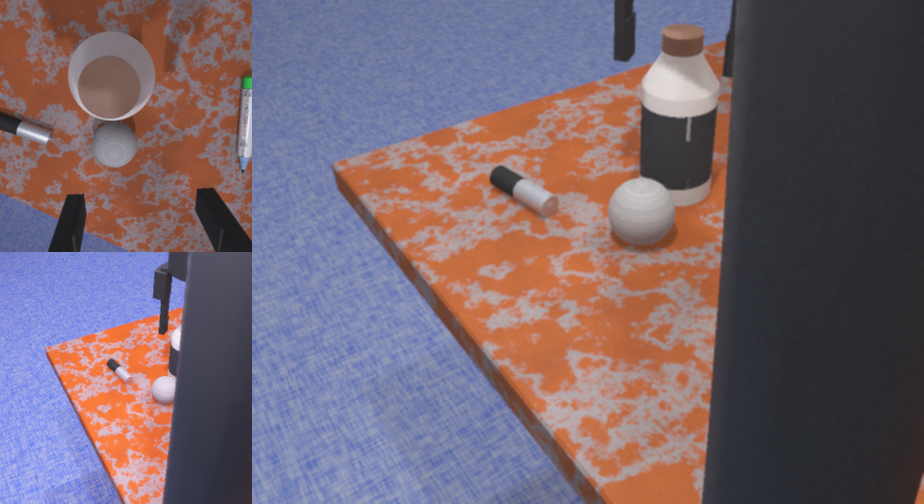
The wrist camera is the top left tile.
ok so the battery located at <20, 128> and the bottle located at <111, 75>, which one is further away from the camera in this shot
=> the battery
What distance is the marker located at <247, 118> from the camera at (mm)?
=> 231 mm
dist the marker located at <247, 118> to the spot at <158, 203> (mm)?
=> 153 mm
How far is the battery located at <20, 128> to the bottle located at <111, 75> (mm)?
=> 168 mm
